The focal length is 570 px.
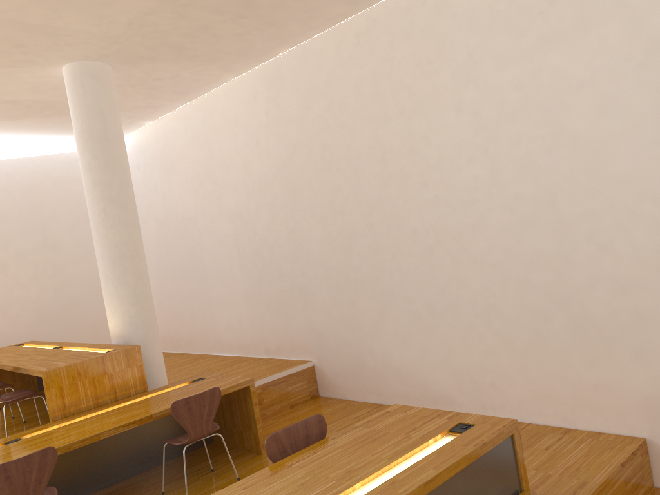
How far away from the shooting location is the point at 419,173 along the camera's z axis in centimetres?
461

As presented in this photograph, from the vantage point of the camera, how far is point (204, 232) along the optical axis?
716cm

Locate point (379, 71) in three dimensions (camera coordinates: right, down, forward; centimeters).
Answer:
(42, -147, 477)

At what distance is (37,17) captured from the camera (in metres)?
4.25

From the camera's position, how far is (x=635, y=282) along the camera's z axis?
3.53 meters

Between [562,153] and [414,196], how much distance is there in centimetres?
127

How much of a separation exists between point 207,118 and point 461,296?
12.7 ft

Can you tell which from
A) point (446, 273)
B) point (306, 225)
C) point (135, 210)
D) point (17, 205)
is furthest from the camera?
point (17, 205)

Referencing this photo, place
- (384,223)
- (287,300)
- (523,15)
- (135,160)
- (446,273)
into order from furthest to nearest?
(135,160) → (287,300) → (384,223) → (446,273) → (523,15)

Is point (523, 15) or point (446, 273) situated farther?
point (446, 273)

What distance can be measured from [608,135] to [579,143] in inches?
7.2

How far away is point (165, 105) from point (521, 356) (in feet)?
16.7

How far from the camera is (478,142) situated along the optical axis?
13.7 ft

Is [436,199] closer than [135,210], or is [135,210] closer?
[436,199]

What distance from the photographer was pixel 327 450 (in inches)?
105

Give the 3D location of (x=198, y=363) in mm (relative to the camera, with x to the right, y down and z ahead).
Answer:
(-1606, 1410, 6965)

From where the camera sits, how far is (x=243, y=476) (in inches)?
162

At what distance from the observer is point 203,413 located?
3.93 metres

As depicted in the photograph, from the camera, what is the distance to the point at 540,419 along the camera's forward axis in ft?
13.5

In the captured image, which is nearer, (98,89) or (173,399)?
(173,399)

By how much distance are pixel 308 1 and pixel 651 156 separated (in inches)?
108

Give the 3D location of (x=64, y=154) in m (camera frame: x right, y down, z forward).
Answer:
(-3.74, -1.31, 8.04)

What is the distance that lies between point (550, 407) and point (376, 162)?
93.3 inches
